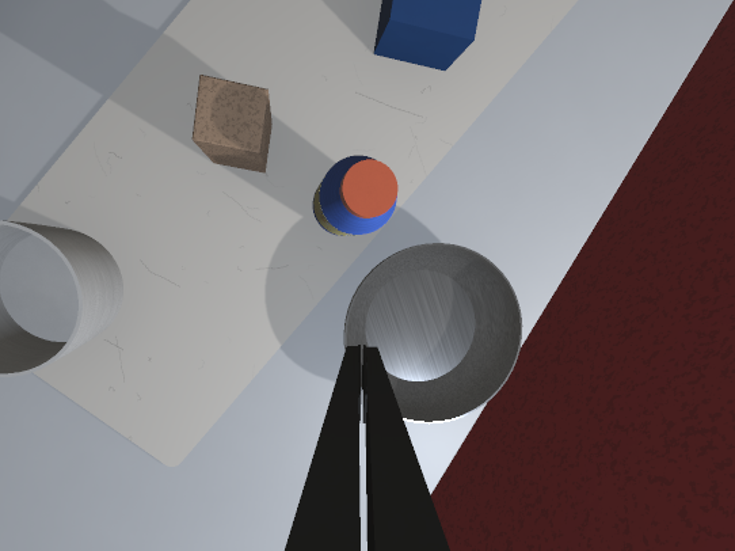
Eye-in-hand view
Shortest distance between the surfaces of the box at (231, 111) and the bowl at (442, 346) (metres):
0.106
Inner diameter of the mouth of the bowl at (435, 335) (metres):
0.136
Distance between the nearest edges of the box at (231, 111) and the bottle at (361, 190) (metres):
0.040
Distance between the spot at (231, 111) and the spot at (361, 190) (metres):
0.093
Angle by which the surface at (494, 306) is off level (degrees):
55
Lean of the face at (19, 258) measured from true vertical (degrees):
90
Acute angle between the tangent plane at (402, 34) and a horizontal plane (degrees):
90
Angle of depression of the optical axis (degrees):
79
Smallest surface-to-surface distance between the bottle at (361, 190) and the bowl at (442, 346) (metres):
0.025
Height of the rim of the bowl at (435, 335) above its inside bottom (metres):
0.039
